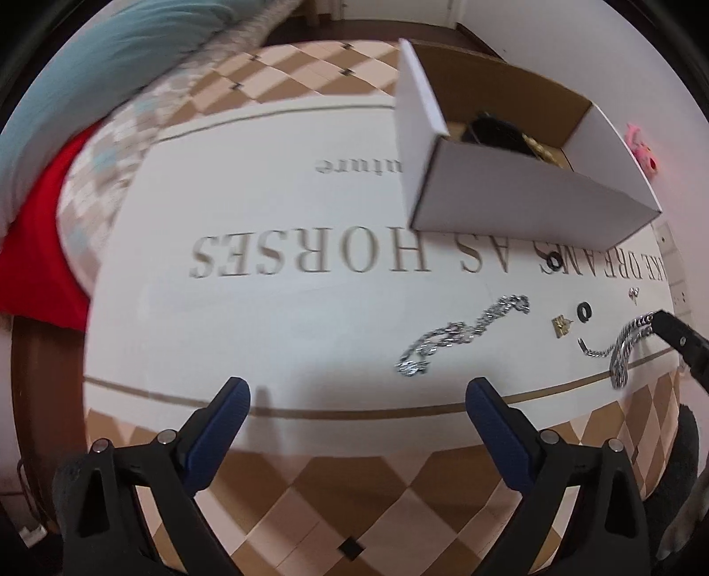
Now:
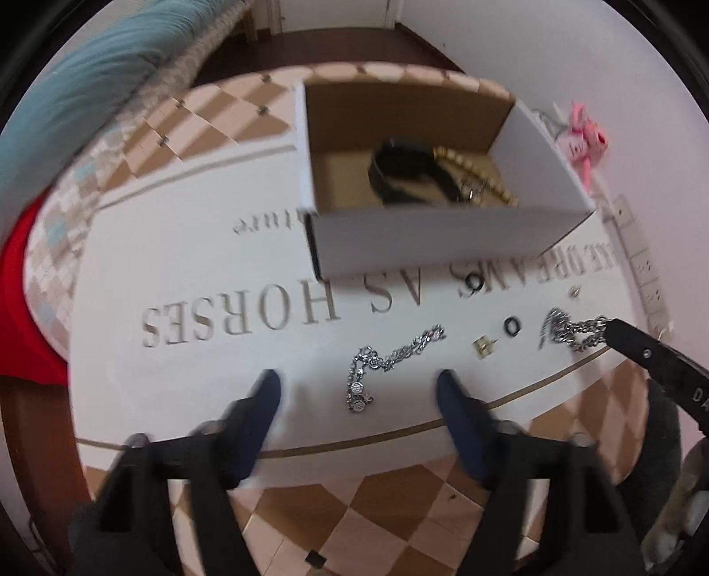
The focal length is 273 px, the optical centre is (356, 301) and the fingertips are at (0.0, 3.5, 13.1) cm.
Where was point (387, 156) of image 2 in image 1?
[483, 124]
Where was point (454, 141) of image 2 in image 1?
[534, 132]
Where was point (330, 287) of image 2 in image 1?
[422, 238]
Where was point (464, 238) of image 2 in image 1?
[559, 210]
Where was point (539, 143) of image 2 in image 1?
[615, 142]
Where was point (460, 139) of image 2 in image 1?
[539, 130]
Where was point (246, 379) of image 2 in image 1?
[315, 324]
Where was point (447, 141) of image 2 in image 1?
[529, 130]
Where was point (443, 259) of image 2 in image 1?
[531, 231]
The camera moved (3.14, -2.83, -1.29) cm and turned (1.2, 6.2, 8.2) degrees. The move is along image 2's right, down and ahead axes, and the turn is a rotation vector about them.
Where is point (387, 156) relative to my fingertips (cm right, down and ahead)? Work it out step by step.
In image 1: (483, 124)
Lens distortion: too large to triangulate
Estimated depth ≈ 17.4 cm
Right of the camera ≈ 2.2 cm
Down from the camera ≈ -10.3 cm
Offset = (right, down, depth) − fingertips = (2.2, -10.3, 17.4) − (0.0, 3.5, 13.1) = (2.2, -13.8, 4.3) cm
Is that point where the fingertips would close? no
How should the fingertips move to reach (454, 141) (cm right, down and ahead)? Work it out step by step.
In image 1: (534, 132)
Lens distortion: too large to triangulate
Estimated depth ≈ 20.1 cm
Right of the camera ≈ 8.8 cm
Down from the camera ≈ -14.2 cm
Offset = (right, down, depth) − fingertips = (8.8, -14.2, 20.1) − (0.0, 3.5, 13.1) = (8.8, -17.7, 7.0) cm
Is that point where the fingertips would close? no
